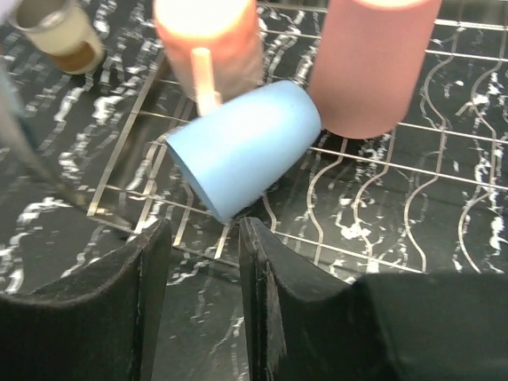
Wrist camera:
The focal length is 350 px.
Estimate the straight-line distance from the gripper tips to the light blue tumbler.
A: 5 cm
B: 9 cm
B
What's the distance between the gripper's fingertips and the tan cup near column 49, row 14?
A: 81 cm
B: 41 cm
B
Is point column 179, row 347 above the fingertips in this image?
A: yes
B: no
B
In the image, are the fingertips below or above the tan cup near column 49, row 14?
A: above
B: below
B
